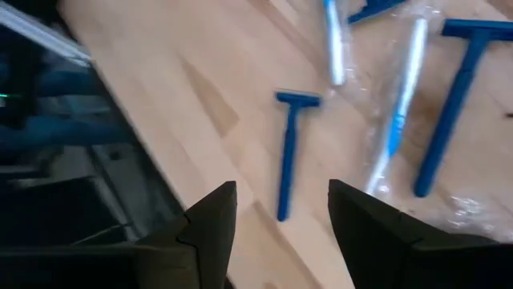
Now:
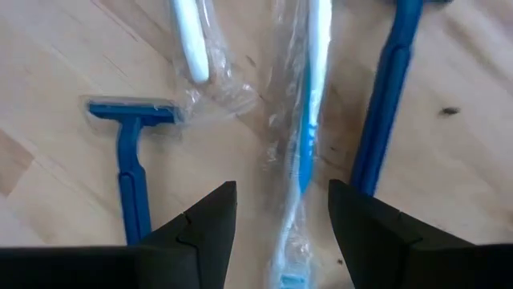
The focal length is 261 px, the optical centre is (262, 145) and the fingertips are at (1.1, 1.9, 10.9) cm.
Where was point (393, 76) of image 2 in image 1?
[457, 91]
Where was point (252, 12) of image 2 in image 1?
[374, 47]
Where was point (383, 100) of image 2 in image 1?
[449, 108]
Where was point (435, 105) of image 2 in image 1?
[498, 110]
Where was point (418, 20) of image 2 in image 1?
[480, 53]
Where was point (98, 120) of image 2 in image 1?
[278, 102]
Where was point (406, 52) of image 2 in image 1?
[468, 75]
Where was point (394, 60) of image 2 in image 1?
[459, 80]
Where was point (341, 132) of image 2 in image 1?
[423, 122]
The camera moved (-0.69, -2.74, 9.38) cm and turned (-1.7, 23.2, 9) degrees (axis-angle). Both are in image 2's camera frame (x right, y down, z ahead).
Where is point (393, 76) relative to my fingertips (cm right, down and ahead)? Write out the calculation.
Same point in image 1: (457, 91)
Lens distortion: small
Corrected for the turn = (457, 91) rotated by (1.7, -23.2, -9) degrees = (317, 75)
Disparity in x = 317 - 393 = -76 px
Pixels from centre = 317 - 262 = 55 px
Depth = (focal length * move right - pixels from centre * move ahead) / disparity = (261 * (-0.69) - 55 * 9.38) / (-76) = (-180.09 - 515.9) / (-76) = -695.99 / (-76) = 9.2 cm
Right of the camera = (x - centre x) * depth / focal length = (393 - 262) * 9.2 / 261 = 4.6 cm
Down from the camera = (y - centre y) * depth / focal length = (76 - 145) * 9.2 / 261 = -2.4 cm
From the fingertips = (right, down, depth) - fingertips = (4.6, -2.4, 9.2) - (1.1, 1.9, 10.9) = (3.5, -4.3, -1.7) cm
Would the fingertips close on that exact spot? no
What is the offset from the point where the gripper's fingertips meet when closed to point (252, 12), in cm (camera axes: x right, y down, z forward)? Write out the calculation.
Same point in image 1: (374, 47)
Lens distortion: small
Corrected for the turn = (374, 47) rotated by (1.7, -23.2, -9) degrees = (247, 38)
Disparity in y = 38 - 12 = 26 px
Pixels from centre = 38 - 145 = -107 px
Depth = (focal length * move down - pixels from centre * move ahead) / disparity = (261 * (-2.74) - (-107) * 9.38) / 26 = (-715.14 - (-1003.66)) / 26 = 288.52 / 26 = 11.1 cm
Right of the camera = (x - centre x) * depth / focal length = (252 - 262) * 11.1 / 261 = -0.4 cm
Down from the camera = (y - centre y) * depth / focal length = (12 - 145) * 11.1 / 261 = -5.7 cm
From the fingertips = (right, down, depth) - fingertips = (-0.4, -5.7, 11.1) - (1.1, 1.9, 10.9) = (-1.5, -7.6, 0.2) cm
Would the fingertips close on that exact spot? no
